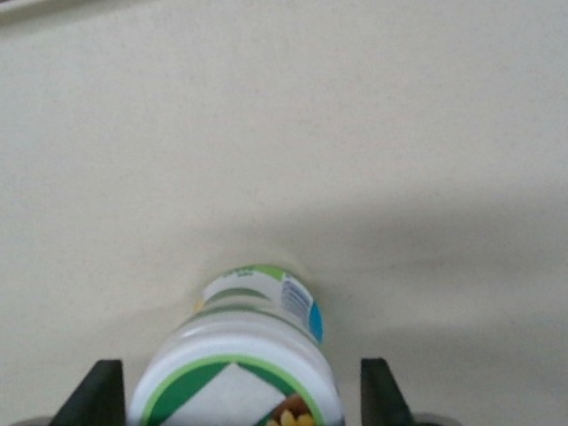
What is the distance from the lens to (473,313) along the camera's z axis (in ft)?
0.69

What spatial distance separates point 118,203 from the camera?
20.8 cm

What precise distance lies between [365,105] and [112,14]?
106 mm

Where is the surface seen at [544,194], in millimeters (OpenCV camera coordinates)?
(102, -7, 203)

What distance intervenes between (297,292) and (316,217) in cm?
3.1

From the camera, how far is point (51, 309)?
214 mm

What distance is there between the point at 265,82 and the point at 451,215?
0.296 ft

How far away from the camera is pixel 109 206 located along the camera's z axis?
0.684ft

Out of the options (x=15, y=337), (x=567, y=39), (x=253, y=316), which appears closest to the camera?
(x=253, y=316)

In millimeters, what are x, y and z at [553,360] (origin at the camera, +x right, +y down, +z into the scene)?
(109, 60, 212)

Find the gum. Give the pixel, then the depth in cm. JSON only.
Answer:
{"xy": [238, 417], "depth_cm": 13.1}

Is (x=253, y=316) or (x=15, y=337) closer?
(x=253, y=316)

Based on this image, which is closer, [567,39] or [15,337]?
[567,39]

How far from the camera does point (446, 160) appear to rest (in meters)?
0.20

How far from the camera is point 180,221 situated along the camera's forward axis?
0.21 metres

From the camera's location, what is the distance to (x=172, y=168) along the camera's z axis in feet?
0.68

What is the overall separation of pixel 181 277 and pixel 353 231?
72 mm

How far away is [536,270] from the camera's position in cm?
20.7
